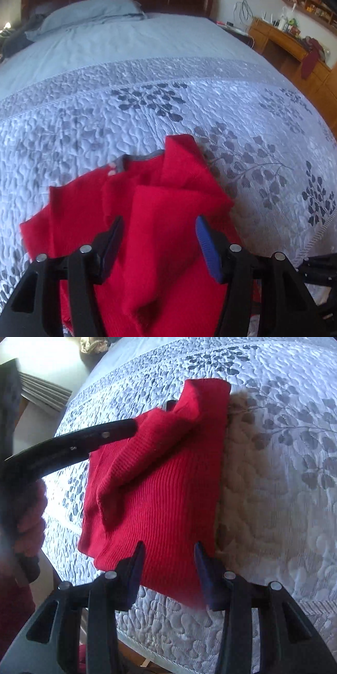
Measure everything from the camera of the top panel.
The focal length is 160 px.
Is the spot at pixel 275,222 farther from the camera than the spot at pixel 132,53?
No.
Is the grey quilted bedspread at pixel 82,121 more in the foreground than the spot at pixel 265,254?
No.
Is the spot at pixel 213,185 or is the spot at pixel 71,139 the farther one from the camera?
The spot at pixel 71,139.
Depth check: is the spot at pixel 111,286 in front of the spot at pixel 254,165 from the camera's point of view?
Yes.
